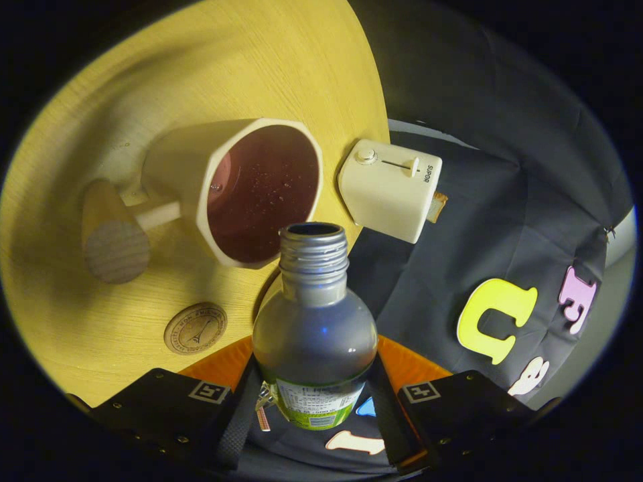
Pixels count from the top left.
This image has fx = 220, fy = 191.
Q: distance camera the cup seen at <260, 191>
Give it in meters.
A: 0.156
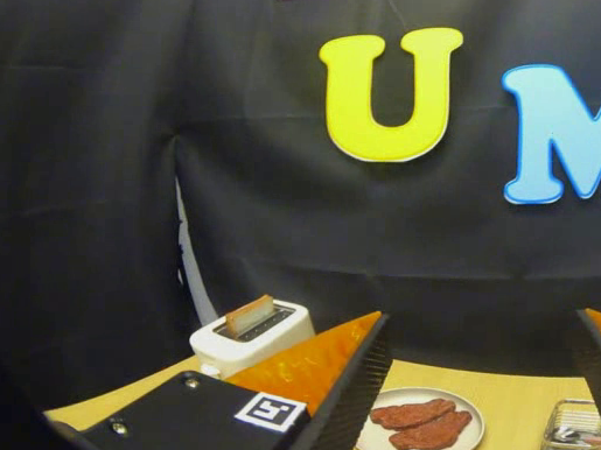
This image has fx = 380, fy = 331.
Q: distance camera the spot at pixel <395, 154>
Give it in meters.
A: 0.707
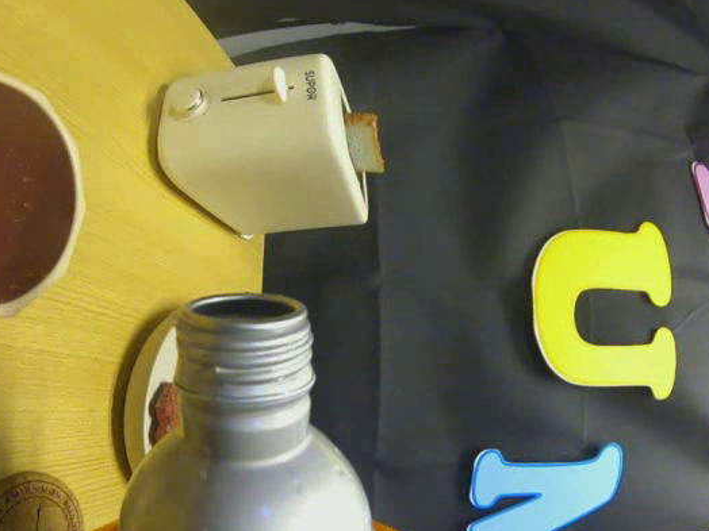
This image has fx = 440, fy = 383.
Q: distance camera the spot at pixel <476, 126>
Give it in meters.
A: 0.772
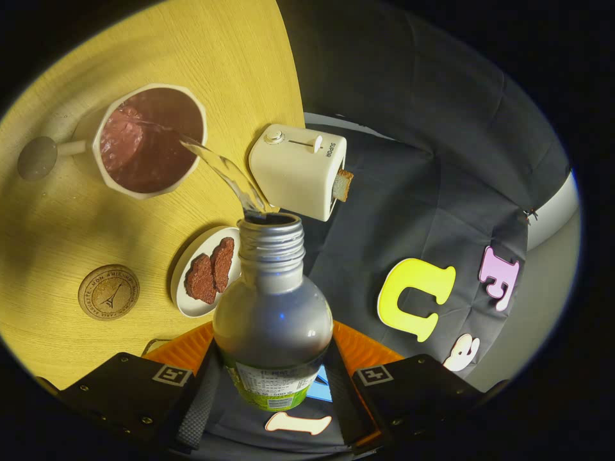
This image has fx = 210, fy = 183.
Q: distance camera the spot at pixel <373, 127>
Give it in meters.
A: 0.833
